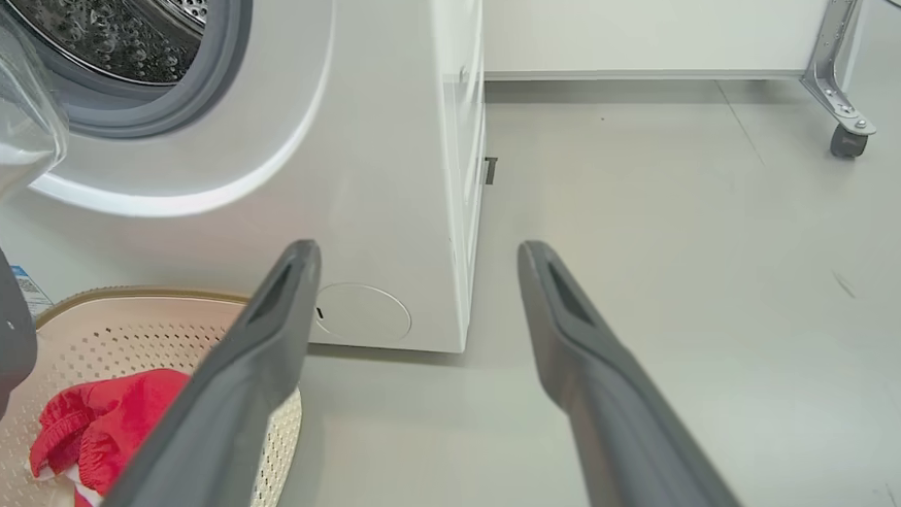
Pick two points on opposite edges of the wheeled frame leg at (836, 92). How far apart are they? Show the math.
Physical size ≈ 23.8 cm
Endpoints: (827, 4), (844, 157)
Size in the image = √((844 − 827)² + (157 − 4)²) = 154 px
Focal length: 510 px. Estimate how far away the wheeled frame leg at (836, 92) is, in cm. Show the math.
Distance = focal length × physical size / size in the image = 510 × 23.8 / 154 = 78.8 cm
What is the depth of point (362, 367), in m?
0.572
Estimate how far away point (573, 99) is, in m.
0.988
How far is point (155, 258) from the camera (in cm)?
50.4
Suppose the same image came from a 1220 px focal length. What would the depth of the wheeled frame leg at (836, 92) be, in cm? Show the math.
Distance = focal length × physical size / size in the image = 1220 × 23.8 / 154 = 188.5 cm
